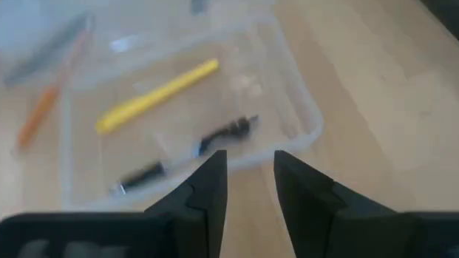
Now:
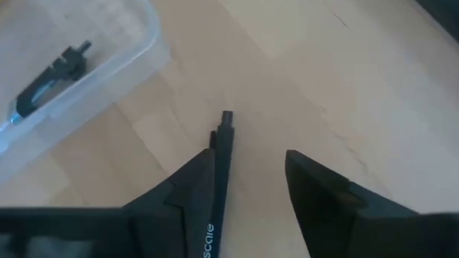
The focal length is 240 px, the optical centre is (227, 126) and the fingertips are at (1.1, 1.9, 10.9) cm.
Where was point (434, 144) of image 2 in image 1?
out of view
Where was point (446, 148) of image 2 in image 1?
out of view
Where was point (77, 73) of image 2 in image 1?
[241, 132]
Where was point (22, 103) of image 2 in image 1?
[203, 146]
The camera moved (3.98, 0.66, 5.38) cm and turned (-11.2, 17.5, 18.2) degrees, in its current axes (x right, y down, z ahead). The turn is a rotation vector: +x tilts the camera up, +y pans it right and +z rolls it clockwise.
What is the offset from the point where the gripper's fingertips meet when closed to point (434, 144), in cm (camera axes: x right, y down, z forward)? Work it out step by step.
Match in image 1: out of view, so can't triangulate
Estimated depth ≈ 14.5 cm
Right of the camera ≈ 12.7 cm
Down from the camera ≈ 1.1 cm
From the fingertips = (right, down, depth) − fingertips = (12.7, 1.1, 14.5) − (1.1, 1.9, 10.9) = (11.6, -0.8, 3.6) cm
Between the fingers? no
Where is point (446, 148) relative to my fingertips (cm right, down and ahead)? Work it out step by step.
Match in image 1: out of view, so can't triangulate
Estimated depth ≈ 14.5 cm
Right of the camera ≈ 13.4 cm
Down from the camera ≈ 1.3 cm
From the fingertips = (right, down, depth) − fingertips = (13.4, 1.3, 14.5) − (1.1, 1.9, 10.9) = (12.3, -0.6, 3.6) cm
Between the fingers? no
